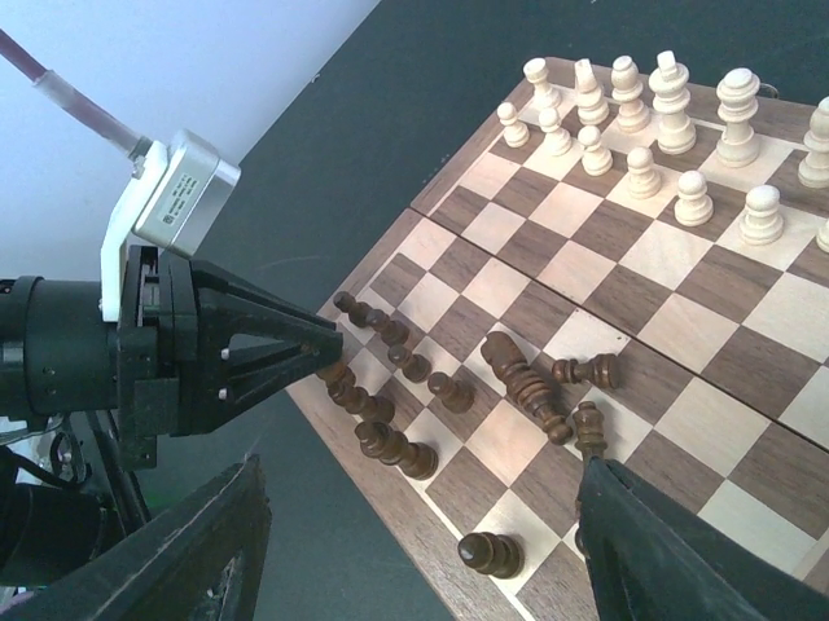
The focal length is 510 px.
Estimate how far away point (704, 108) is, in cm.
26.9
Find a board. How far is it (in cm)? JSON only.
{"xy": [525, 246], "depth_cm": 28.2}
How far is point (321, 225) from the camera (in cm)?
42.3
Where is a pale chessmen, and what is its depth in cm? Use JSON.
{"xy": [669, 78], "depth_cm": 22.7}
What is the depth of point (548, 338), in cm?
25.0
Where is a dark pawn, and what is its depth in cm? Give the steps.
Position in the image: (494, 555)
Opposite edges: (486, 574), (493, 535)
Span in pixels = sqrt((493 - 486)**2 + (574 - 535)**2) = 40 px
Real span ~ 1.4 cm
Distance = focal length * real span / span in pixels = 510 * 1.4 / 40 = 17.9 cm
